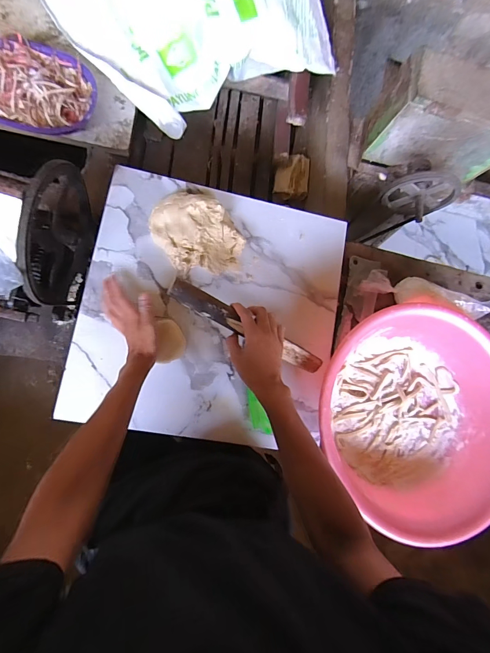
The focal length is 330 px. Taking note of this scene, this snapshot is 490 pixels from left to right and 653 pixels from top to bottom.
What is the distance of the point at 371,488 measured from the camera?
660 millimetres

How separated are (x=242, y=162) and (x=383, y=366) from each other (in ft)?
2.734

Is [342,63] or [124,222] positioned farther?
[342,63]

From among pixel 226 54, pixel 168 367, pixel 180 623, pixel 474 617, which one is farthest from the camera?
pixel 226 54

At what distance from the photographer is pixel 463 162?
3.068ft

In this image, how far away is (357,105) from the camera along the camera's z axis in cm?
162.3

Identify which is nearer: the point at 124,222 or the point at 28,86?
the point at 124,222

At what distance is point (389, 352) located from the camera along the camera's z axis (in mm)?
721

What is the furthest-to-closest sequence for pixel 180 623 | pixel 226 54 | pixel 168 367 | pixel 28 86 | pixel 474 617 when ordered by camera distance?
1. pixel 226 54
2. pixel 28 86
3. pixel 168 367
4. pixel 474 617
5. pixel 180 623

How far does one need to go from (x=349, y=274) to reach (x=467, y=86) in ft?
1.717

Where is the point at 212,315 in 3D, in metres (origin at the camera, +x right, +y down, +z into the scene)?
(-0.053, -0.019, 0.549)

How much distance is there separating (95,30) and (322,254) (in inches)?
30.76

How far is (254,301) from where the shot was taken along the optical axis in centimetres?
68.0

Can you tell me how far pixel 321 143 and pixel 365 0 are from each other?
2.134 feet

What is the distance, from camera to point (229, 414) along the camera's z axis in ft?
2.058

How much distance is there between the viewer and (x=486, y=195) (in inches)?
66.96

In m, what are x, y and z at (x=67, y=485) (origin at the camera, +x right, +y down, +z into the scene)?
(-0.189, 0.170, 0.353)

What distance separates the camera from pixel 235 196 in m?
0.689

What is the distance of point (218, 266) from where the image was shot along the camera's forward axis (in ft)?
2.165

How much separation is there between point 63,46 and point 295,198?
77.3 centimetres

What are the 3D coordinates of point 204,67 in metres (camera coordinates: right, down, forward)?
(-0.105, -0.668, 0.853)

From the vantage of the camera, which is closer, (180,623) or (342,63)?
(180,623)

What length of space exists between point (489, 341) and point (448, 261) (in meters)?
1.356
